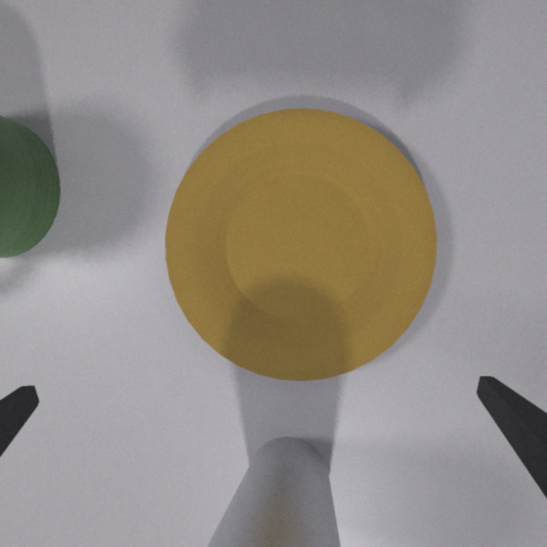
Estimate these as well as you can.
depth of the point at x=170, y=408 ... 23 centimetres.
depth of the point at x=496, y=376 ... 21 centimetres.
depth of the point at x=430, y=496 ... 22 centimetres.
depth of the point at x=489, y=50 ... 20 centimetres.
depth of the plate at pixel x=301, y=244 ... 21 centimetres.
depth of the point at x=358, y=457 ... 22 centimetres.
